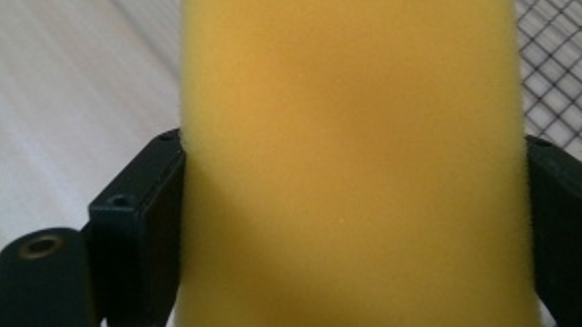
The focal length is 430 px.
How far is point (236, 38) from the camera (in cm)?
8.2
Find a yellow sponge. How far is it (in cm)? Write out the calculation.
Pixel: (351, 141)
Endpoints: (183, 143), (523, 143)
Span in pixels = 523 - 183 = 340 px
Physical span ≈ 6.5 cm
Distance from the camera = focal length × physical span / span in pixels = 430 × 6.5 / 340 = 8.2 cm
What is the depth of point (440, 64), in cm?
8.2
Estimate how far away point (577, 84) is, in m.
0.237
